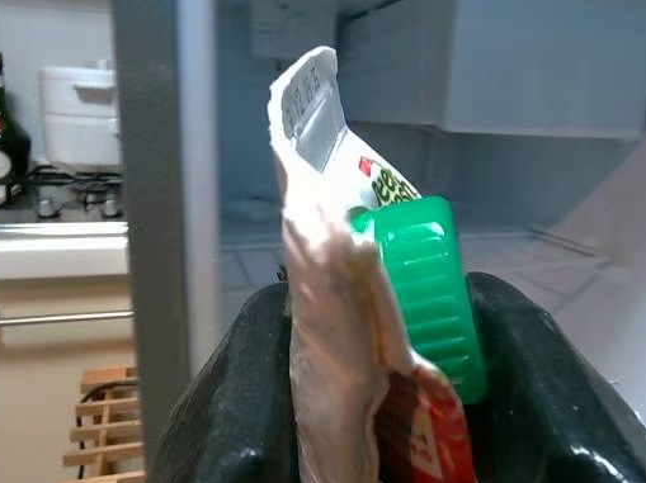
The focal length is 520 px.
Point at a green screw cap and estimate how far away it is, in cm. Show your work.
Pixel: (413, 232)
Edge pixels: (394, 204), (485, 382)
Span in the image = √((485 - 394)² + (382 - 204)²) = 200 px
Physical span ≈ 2.6 cm
Depth = focal length · physical span / span in the image = 520 · 2.6 / 200 = 6.8 cm
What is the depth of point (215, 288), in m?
0.21
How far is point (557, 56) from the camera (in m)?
0.35
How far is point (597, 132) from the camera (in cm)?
38.2
